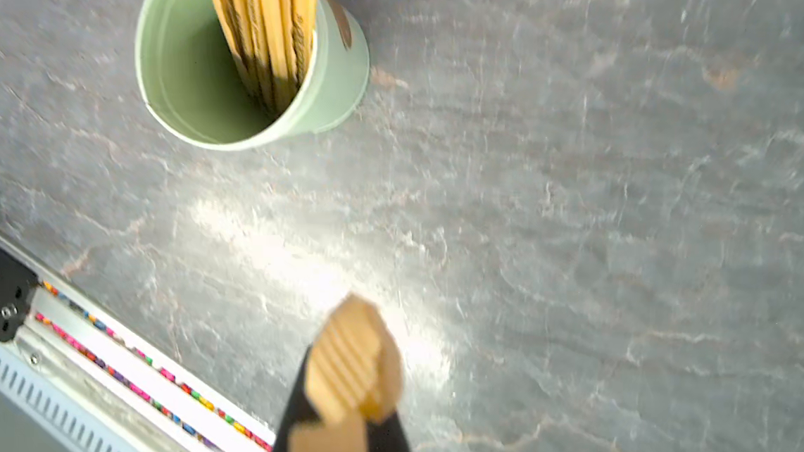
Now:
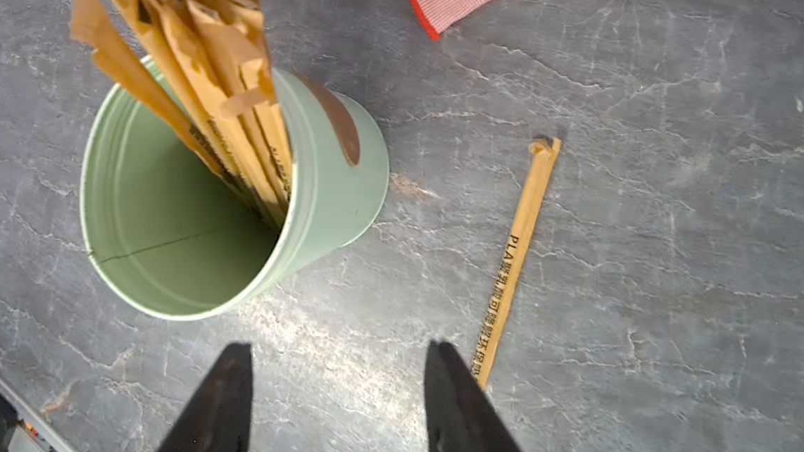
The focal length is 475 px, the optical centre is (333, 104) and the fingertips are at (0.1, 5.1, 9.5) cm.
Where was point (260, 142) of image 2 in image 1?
[288, 14]
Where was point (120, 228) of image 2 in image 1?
[163, 87]
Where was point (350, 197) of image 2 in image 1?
[344, 78]
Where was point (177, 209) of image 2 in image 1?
[200, 83]
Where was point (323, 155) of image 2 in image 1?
[330, 36]
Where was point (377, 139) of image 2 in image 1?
[361, 37]
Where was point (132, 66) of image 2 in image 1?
out of view
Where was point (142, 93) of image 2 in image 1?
out of view
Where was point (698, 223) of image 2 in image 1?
[603, 104]
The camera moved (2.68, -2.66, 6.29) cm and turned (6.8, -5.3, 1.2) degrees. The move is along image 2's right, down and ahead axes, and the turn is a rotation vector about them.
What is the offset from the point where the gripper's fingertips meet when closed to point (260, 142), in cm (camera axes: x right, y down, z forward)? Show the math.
Match in image 1: (288, 14)
Lens distortion: small
Corrected for the turn = (288, 14) rotated by (-6.8, 5.3, -1.2) degrees = (331, 72)
Shift in x = 331 - 260 = 71 px
Pixels from centre = 331 - 333 = -2 px
Depth = (focal length · move right - pixels from centre · move ahead) / shift = (475 · 2.68 - (-2) · 6.29) / 71 = (1273 - (-12.58)) / 71 = 1285.58 / 71 = 18.1 cm
Right of the camera = (x - centre x) · depth / focal length = (260 - 333) · 18.1 / 475 = -2.8 cm
Down from the camera = (y - centre y) · depth / focal length = (142 - 104) · 18.1 / 475 = 1.4 cm
Offset = (right, down, depth) - fingertips = (-2.8, 1.4, 18.1) - (0.1, 5.1, 9.5) = (-2.9, -3.7, 8.6) cm
Between the fingers? no
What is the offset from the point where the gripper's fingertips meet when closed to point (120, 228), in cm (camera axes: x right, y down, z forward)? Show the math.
Match in image 1: (163, 87)
Lens distortion: small
Corrected for the turn = (163, 87) rotated by (-6.8, 5.3, -1.2) degrees = (211, 146)
Shift in x = 211 - 120 = 91 px
Pixels from centre = 211 - 333 = -122 px
Depth = (focal length · move right - pixels from centre · move ahead) / shift = (475 · 2.68 - (-122) · 6.29) / 91 = (1273 - (-767.38)) / 91 = 2040.38 / 91 = 22.4 cm
Right of the camera ≈ -10.1 cm
Down from the camera ≈ 5.5 cm
Offset = (right, down, depth) - fingertips = (-10.1, 5.5, 22.4) - (0.1, 5.1, 9.5) = (-10.2, 0.4, 12.9) cm
Between the fingers? no
